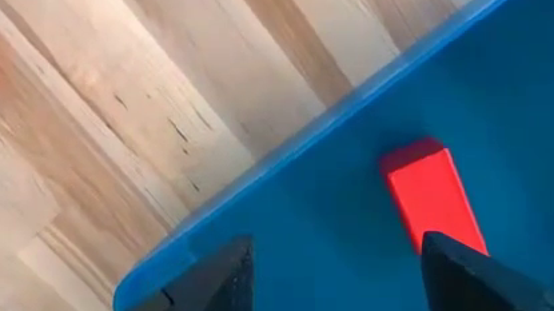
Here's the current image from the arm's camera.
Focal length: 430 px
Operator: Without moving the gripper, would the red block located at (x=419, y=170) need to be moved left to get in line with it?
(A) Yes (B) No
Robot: (A) Yes
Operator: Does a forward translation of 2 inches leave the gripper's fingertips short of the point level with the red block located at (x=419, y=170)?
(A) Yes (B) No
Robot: (A) Yes
